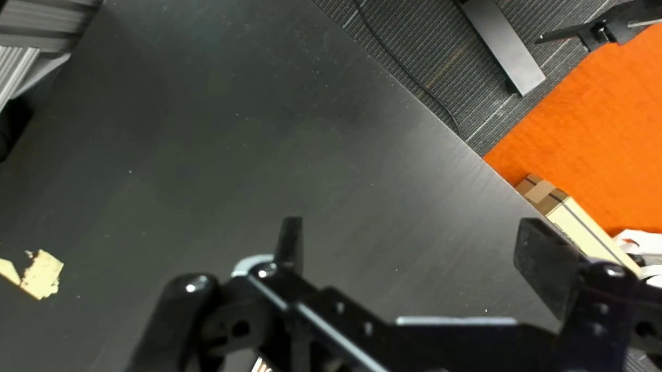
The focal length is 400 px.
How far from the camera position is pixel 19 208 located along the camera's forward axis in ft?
1.139

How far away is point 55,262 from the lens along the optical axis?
14.28 inches

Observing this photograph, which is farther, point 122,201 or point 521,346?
point 122,201

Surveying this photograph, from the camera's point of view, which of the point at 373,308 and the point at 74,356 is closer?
the point at 373,308

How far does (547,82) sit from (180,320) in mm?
1117

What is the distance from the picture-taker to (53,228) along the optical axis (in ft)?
1.156

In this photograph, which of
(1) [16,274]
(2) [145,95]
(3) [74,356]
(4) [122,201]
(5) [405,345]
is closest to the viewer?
(5) [405,345]

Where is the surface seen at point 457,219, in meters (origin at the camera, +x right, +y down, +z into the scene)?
(0.108, 0.028, 0.338)

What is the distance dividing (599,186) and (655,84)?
0.288 meters

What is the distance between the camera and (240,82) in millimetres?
309

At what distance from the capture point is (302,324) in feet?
0.297

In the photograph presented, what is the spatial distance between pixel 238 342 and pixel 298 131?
22.3cm

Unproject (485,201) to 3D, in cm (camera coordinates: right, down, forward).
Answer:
(13.0, 1.3, 33.2)

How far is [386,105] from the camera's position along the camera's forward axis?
310 mm

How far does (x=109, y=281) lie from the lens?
367mm

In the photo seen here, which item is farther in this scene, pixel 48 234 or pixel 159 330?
pixel 48 234

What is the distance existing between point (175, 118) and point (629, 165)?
3.951 feet

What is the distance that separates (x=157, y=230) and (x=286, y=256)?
264 millimetres

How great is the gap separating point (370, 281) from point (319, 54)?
7.91 inches

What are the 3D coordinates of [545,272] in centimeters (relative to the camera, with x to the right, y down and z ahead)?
(7.5, 3.0, 13.7)

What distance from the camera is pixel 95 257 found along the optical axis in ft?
1.181

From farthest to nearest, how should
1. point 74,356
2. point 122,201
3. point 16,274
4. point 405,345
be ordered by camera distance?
point 74,356, point 16,274, point 122,201, point 405,345

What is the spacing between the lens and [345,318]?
0.088 m
